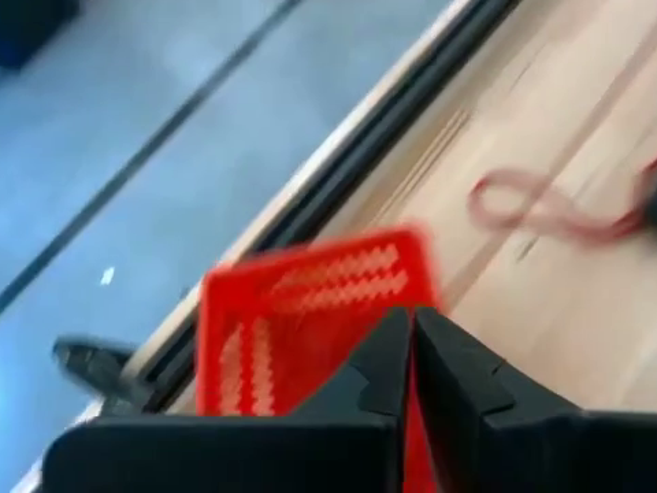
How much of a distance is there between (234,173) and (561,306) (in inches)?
55.80

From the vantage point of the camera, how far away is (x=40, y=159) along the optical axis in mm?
1941

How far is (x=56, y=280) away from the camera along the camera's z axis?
1.630 meters

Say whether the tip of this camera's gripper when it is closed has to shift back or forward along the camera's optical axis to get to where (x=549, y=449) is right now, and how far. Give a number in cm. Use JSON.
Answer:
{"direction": "back", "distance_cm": 6.9}

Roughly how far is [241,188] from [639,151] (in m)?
1.354

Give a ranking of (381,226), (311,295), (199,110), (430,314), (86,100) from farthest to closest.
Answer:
(86,100)
(199,110)
(381,226)
(311,295)
(430,314)

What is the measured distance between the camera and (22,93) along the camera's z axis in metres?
2.192

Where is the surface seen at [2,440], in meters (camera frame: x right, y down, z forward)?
(-0.985, 0.589, 1.439)

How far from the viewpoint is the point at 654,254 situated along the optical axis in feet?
0.679

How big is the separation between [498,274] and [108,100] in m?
2.079

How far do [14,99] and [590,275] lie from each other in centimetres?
262.3

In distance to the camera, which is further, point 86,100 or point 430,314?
point 86,100

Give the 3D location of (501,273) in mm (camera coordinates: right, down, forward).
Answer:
(94, 14, 231)

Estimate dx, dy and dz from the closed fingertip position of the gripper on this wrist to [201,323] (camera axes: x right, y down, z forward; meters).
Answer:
(-0.081, 0.017, 0.110)

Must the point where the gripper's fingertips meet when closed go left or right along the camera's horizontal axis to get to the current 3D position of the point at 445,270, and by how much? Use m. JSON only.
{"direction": "right", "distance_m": 0.044}

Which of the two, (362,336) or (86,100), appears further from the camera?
(86,100)

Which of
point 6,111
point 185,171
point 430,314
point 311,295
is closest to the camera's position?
point 430,314

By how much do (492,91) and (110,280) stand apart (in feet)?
4.991

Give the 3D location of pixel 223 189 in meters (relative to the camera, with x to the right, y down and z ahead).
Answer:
(-0.344, -0.189, 1.524)

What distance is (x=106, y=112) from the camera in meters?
1.916

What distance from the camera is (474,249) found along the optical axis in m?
0.242

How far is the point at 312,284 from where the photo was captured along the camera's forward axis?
0.231 meters

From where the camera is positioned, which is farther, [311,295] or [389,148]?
[389,148]

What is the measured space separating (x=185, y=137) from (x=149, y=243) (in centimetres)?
42.3

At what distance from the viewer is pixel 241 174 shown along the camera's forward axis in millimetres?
1523

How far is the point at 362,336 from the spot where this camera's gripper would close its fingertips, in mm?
137

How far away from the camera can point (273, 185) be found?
4.773 ft
